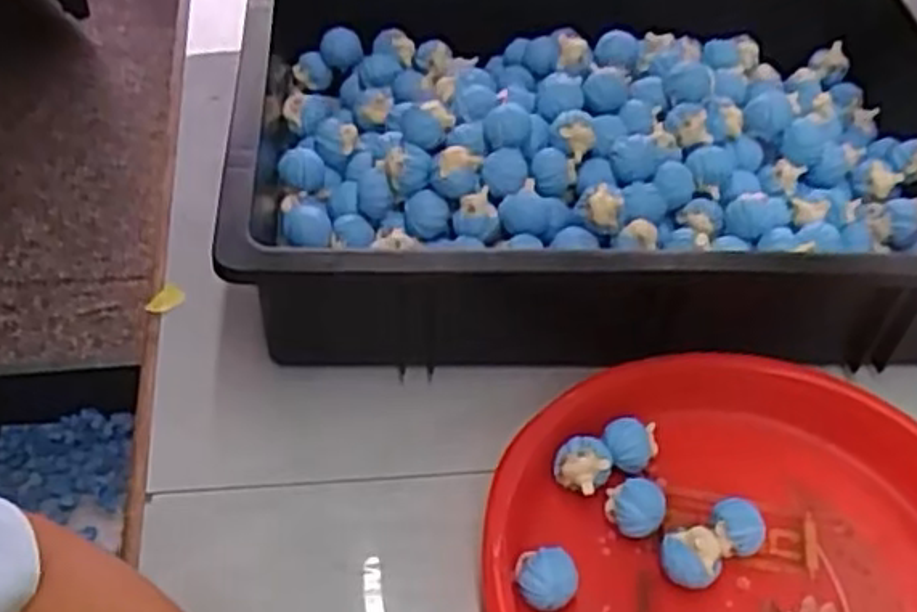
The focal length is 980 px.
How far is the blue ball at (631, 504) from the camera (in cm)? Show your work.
Edge pixels: (636, 476), (636, 540)
Real size ~ 3.1 cm
Size in pixels = 540 - 476 = 64 px
Distance from the camera = focal length * real size / size in pixels = 980 * 3.1 / 64 = 47.5 cm
